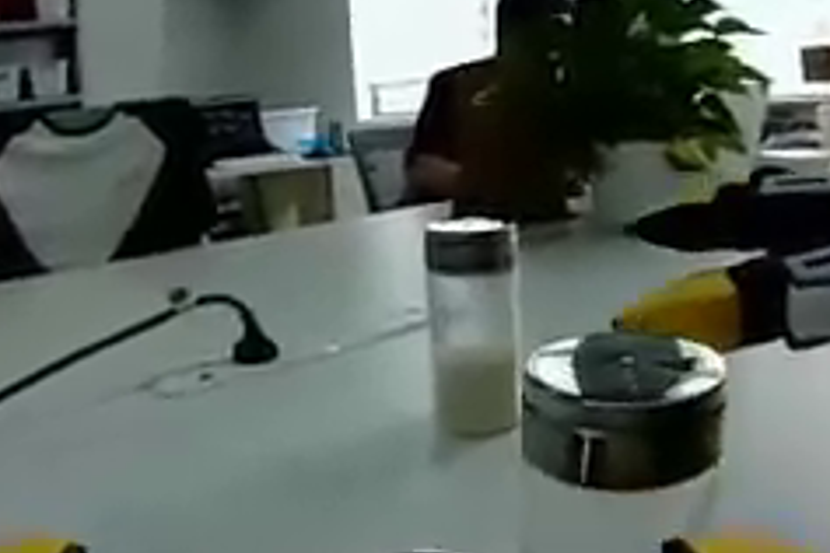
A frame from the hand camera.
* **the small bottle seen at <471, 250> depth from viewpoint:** 40 centimeters
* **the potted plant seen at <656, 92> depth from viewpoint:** 96 centimeters
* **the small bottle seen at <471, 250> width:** 5 centimeters
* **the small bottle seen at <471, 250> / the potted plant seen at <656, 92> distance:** 67 centimeters
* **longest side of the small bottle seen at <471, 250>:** 13 centimeters
